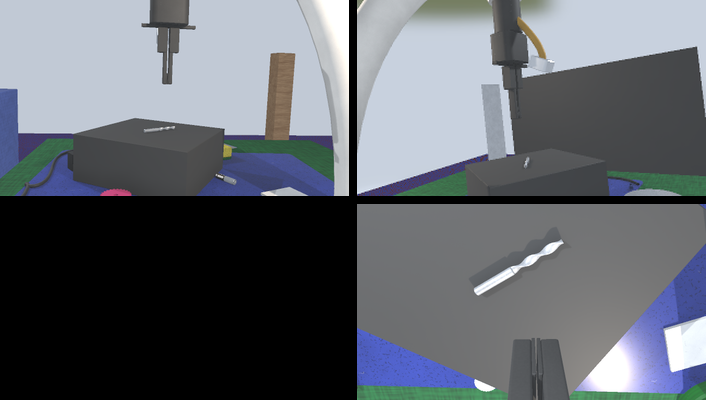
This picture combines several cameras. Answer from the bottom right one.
Find the depth of the box near [541, 300]. (in centimetres) Number only.
19.9
What's the z-distance of the tile near [686, 344] from the camera? (in centimetres) Number only.
32.1
Estimate depth: the spot at [488, 339]. (in centimetres) Number only.
21.4
Depth comparison between the spot at [567, 350] and the spot at [445, 270]: which is farther?
spot at [567, 350]
Guess how far the spot at [388, 251] is from the lens. (in centimetres) Number only.
18.2
How far is the spot at [523, 274] from me, looking through this camera? (in centimetres) Number only.
19.1
Need depth of the spot at [612, 211] from the camera. (in centimetres) Number only.
17.2
